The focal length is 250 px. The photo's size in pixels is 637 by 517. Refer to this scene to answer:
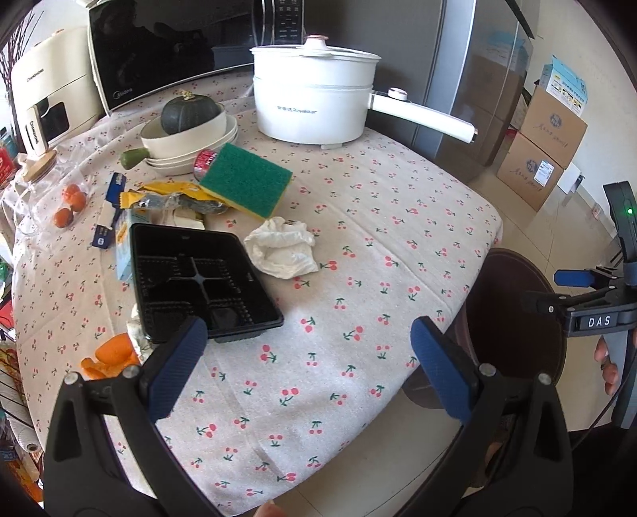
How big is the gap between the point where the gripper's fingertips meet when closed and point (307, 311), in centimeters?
8.8

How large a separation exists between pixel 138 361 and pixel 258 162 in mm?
236

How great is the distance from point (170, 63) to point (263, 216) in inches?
15.71

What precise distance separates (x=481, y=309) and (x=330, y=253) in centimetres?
39.0

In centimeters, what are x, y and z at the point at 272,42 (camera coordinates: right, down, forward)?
(-7.7, -45.0, 38.4)

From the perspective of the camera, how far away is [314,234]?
0.274m

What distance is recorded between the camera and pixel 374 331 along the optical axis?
0.668 ft

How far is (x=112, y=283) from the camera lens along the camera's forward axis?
0.224m

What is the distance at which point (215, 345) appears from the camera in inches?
7.77

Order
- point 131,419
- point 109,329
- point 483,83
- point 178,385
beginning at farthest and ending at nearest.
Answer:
point 483,83
point 109,329
point 178,385
point 131,419

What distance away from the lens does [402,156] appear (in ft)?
1.349

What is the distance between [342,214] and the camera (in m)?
0.297

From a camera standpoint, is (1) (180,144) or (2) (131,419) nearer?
(2) (131,419)

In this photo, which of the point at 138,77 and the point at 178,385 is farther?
the point at 138,77

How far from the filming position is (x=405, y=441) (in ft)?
1.202

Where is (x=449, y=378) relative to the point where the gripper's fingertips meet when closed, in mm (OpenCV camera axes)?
(51, 11, -63)

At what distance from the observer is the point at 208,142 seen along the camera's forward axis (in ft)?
1.060

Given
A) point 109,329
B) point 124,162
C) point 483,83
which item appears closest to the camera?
point 109,329

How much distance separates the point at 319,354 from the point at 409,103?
1.371 ft

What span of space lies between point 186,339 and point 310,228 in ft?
0.691

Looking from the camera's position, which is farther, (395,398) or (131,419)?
(395,398)

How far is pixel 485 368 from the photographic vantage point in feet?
0.203

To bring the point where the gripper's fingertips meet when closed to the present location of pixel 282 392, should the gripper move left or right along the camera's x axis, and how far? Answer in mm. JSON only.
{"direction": "left", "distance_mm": 21}

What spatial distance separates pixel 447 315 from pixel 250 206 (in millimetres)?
232

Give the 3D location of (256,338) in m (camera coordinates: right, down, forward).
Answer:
(-0.046, 0.079, 0.205)

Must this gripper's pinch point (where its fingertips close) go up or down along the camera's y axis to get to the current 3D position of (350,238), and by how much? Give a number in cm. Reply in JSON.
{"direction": "up", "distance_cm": 4.8}

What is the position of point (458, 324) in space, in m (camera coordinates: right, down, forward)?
(0.180, 0.089, 0.242)
